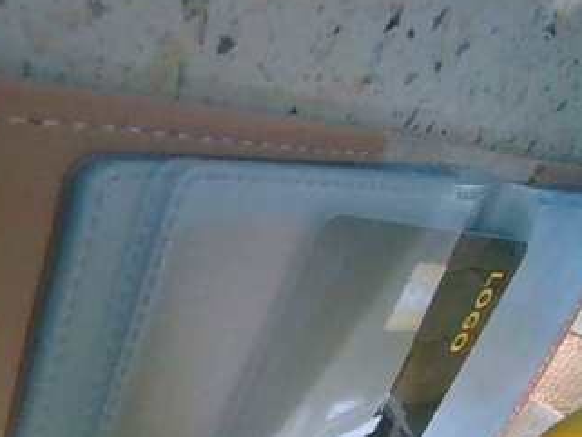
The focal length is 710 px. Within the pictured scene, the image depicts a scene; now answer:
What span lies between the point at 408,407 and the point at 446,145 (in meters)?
0.04

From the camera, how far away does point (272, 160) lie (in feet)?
0.25

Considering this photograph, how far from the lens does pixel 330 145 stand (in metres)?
0.09

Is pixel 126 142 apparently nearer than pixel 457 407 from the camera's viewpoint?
Yes

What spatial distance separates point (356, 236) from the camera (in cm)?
8.9

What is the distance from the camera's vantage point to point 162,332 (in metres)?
0.07

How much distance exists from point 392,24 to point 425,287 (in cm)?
3.8

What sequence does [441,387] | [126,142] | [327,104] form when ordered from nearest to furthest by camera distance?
1. [126,142]
2. [327,104]
3. [441,387]

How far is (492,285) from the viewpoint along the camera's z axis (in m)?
0.12

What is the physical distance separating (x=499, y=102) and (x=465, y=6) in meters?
0.02

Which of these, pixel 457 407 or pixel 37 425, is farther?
pixel 457 407

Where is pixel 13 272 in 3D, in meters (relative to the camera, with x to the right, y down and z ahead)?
(-0.025, 0.005, 0.060)

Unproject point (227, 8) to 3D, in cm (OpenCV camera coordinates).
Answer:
(-0.6, -2.1, 7.1)

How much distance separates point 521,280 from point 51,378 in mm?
92

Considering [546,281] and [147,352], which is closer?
[147,352]

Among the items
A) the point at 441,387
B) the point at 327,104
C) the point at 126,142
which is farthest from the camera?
the point at 441,387

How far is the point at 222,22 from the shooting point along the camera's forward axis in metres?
0.07

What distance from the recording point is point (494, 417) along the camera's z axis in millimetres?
161

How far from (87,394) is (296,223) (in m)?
0.03

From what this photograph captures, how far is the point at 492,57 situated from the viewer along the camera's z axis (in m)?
0.11

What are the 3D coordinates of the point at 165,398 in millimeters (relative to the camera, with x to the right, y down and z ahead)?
(-14, 20, 78)

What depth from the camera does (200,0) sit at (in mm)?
68
